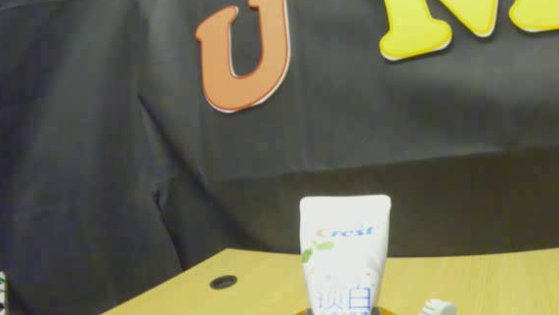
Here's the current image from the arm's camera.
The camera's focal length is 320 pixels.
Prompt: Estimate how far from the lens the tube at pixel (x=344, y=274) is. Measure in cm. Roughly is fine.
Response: That's 13cm.

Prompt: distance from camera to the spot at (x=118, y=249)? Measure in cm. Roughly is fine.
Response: 77cm or so.

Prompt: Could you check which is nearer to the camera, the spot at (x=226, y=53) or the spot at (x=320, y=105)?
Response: Pretty sure it's the spot at (x=320, y=105).

